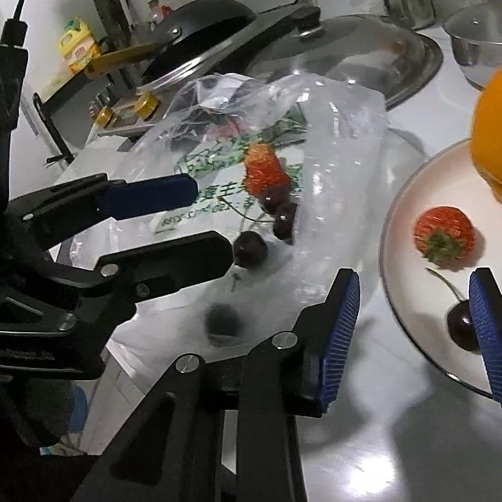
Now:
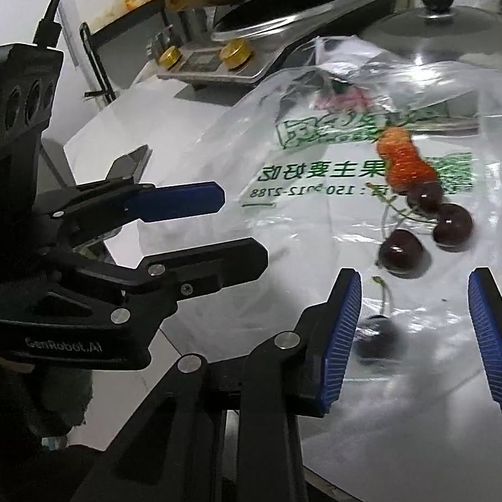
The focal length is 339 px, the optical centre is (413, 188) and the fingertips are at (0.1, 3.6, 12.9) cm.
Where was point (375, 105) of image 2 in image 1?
[245, 128]
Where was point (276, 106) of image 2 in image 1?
[167, 147]
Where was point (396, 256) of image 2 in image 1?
[244, 255]
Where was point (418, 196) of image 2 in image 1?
[265, 200]
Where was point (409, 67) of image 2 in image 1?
[261, 89]
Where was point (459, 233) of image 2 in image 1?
[290, 226]
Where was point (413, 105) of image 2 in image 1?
[270, 122]
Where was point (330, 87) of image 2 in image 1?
[215, 119]
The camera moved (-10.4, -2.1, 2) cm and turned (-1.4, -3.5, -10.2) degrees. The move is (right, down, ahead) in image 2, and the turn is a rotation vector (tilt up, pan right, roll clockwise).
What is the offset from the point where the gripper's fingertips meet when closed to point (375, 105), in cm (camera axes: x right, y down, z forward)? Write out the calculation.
In image 1: (245, 128)
Lens distortion: too large to triangulate
Depth by eye: about 30.7 cm
Right of the camera: about -3.6 cm
Down from the camera: about -7.7 cm
Offset = (right, down, depth) - fingertips = (-3.6, -7.7, 30.7) - (0.1, 3.6, 12.9) = (-3.7, -11.3, 17.8) cm
If I closed now, would that point be between the fingertips? no
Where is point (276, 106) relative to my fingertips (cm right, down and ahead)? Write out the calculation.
In image 1: (167, 147)
Lens distortion: too large to triangulate
Depth by eye: about 26.5 cm
Right of the camera: about -11.7 cm
Down from the camera: about -6.9 cm
Offset = (right, down, depth) - fingertips = (-11.7, -6.9, 26.5) - (0.1, 3.6, 12.9) = (-11.8, -10.5, 13.6) cm
If I closed now, would that point be between the fingertips? no
